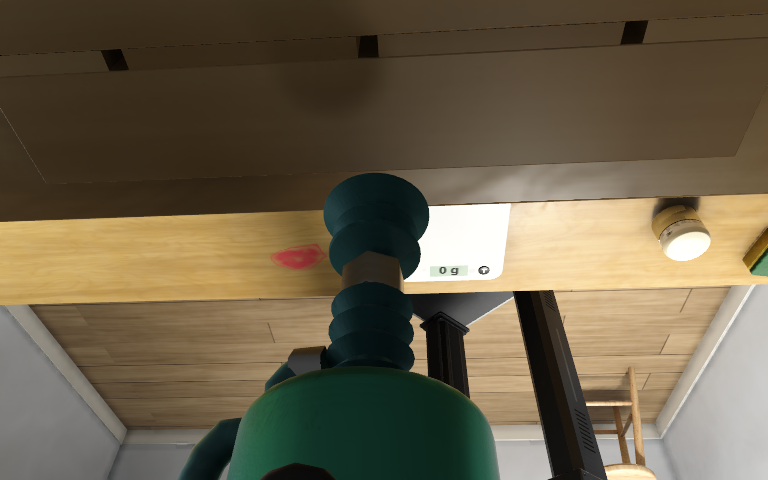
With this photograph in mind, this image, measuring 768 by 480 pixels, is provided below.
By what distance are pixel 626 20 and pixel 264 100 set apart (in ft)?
0.281

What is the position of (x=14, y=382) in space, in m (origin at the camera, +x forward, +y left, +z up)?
(2.052, 1.433, -0.553)

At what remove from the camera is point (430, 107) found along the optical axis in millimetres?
132

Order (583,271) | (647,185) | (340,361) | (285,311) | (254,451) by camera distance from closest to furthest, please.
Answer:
(254,451) < (340,361) < (647,185) < (583,271) < (285,311)

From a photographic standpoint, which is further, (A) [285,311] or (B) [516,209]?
(A) [285,311]

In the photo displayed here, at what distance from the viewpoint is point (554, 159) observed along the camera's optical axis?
0.142m

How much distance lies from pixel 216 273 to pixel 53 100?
2.559 feet

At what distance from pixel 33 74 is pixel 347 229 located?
8.8 cm

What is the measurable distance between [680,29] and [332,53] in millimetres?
78

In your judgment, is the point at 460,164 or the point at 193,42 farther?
the point at 460,164

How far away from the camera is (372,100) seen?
131 millimetres

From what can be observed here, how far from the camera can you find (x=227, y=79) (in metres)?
0.128

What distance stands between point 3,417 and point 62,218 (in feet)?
7.545

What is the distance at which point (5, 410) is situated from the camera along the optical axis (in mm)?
2003

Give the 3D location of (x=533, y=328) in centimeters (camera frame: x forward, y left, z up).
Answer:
(137.7, -38.9, -23.0)

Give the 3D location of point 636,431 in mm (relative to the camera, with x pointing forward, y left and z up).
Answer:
(2158, -1030, -781)

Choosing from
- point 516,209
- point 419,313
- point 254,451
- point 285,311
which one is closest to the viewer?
point 254,451

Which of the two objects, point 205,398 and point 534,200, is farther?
point 205,398

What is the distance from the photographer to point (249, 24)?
11.9cm

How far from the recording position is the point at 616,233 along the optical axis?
2.639 ft

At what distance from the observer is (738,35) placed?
118mm

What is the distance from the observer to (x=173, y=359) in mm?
2361

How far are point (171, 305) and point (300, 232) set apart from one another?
4.929 feet
